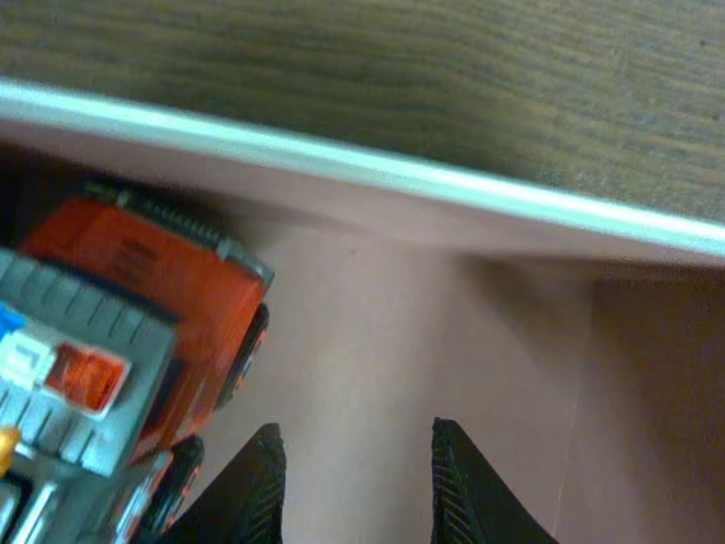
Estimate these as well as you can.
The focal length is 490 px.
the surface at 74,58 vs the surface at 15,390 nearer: The surface at 15,390
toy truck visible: Yes
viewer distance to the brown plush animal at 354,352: Not visible
